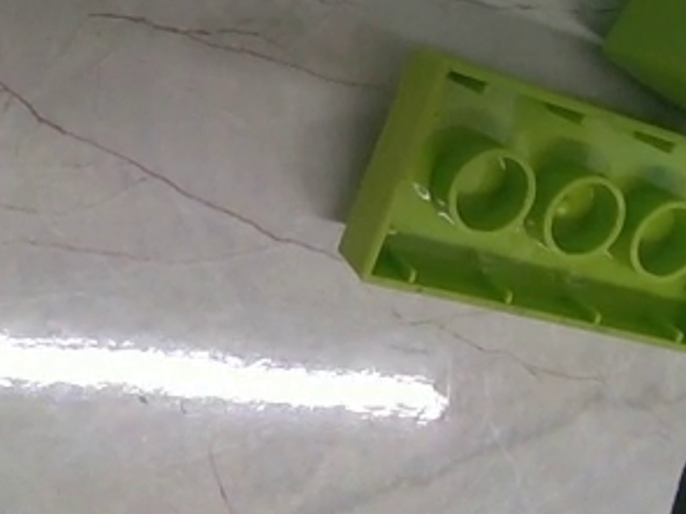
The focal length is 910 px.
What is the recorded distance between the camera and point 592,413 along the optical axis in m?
0.169

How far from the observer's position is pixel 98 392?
0.435ft

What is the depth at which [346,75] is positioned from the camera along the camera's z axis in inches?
4.99

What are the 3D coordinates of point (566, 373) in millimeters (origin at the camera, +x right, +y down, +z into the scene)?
(37, 19, 163)

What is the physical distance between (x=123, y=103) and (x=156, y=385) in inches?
1.72

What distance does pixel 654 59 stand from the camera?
4.88 inches

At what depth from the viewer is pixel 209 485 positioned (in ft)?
0.480

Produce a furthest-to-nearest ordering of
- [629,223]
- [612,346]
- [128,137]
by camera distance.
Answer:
[612,346]
[629,223]
[128,137]

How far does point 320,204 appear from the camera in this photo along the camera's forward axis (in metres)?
0.134

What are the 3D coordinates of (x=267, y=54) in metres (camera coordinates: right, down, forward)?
(-0.010, -0.028, 0.122)

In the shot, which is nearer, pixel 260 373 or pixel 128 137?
pixel 128 137

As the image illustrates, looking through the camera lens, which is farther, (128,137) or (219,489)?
(219,489)

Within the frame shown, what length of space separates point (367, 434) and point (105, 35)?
7.8 cm

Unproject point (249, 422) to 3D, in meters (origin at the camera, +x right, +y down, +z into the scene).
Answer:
(-0.015, 0.026, 0.144)

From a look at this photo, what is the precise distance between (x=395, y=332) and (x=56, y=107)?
64 millimetres

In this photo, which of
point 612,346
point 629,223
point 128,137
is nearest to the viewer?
point 128,137

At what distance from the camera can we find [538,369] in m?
0.160

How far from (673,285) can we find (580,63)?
0.130 feet

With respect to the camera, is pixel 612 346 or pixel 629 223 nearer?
pixel 629 223

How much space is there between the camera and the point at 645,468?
0.179 meters

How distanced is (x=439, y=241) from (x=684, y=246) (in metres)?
0.040

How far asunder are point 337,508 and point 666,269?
65mm

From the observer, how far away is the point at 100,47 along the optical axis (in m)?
0.113
